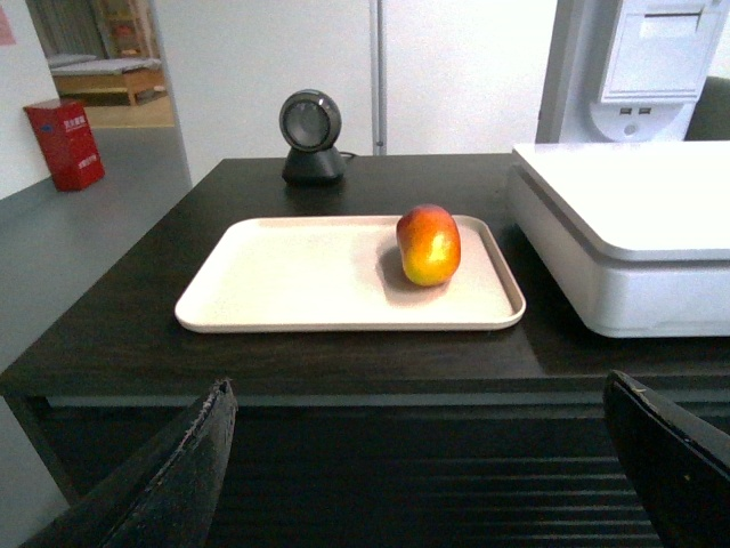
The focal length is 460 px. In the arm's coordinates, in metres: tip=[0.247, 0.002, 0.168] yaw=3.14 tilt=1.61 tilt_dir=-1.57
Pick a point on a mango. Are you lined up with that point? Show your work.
Mango: pixel (427, 233)
Where the gripper would land if it went straight down: below the image
Error right in the image ≈ 0.040 m
Error up in the image ≈ 0.312 m
Image right, in the arm's axes = (cos(yaw), sin(yaw)) = (cos(3.14), sin(3.14)) = (-1.000, 0.002)
Image up, in the arm's axes = (-sin(yaw), cos(yaw)) = (-0.002, -1.000)
Move = error right × image right + error up × image up = 0.040 × (-1.000, 0.002) + 0.312 × (-0.002, -1.000) = (-0.041, -0.312) m
Target = tip + move = (0.247, 0.002) + (-0.041, -0.312) = (0.206, -0.310) m
Length of the move = √((-0.041)² + (-0.312)²) = 0.315 m
Lined up (within 0.02 m)? 0.315 ≥ 0.02, so no
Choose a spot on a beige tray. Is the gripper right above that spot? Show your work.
Beige tray: pixel (290, 273)
Where the gripper would land if it went straight down: below the image
Error right in the image ≈ -0.094 m
Error up in the image ≈ 0.336 m
Image right, in the arm's axes = (cos(yaw), sin(yaw)) = (cos(3.14), sin(3.14)) = (-1.000, 0.002)
Image up, in the arm's axes = (-sin(yaw), cos(yaw)) = (-0.002, -1.000)
Move = error right × image right + error up × image up = -0.094 × (-1.000, 0.002) + 0.336 × (-0.002, -1.000) = (0.093, -0.336) m
Target = tip + move = (0.247, 0.002) + (0.093, -0.336) = (0.340, -0.334) m
Length of the move = √(0.093² + (-0.336)²) = 0.349 m
Lined up (within 0.02 m)? 0.349 ≥ 0.02, so no
